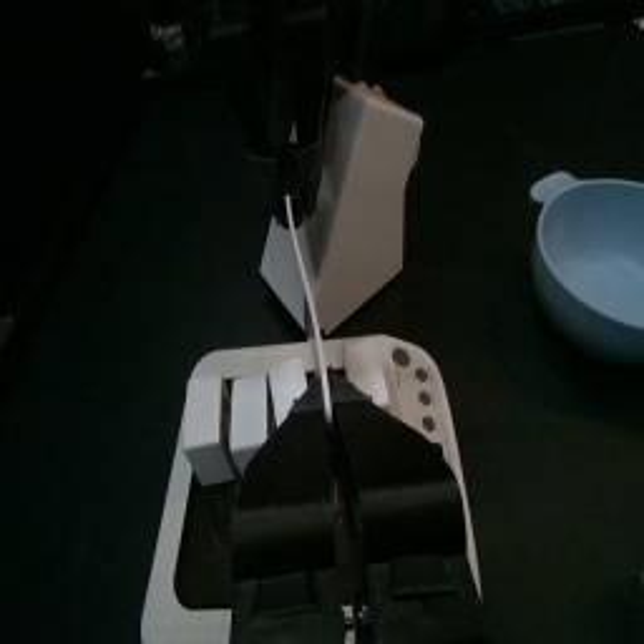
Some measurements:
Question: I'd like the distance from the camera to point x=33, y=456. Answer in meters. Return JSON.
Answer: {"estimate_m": 0.334}

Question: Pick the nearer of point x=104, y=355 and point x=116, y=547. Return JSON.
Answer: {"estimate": "point x=116, y=547"}

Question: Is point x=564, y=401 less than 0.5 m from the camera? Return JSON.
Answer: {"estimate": true}

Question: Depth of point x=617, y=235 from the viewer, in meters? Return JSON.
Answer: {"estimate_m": 0.335}

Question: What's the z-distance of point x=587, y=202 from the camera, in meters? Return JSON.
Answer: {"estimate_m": 0.338}

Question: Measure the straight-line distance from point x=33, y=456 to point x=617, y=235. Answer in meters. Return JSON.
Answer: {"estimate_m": 0.520}

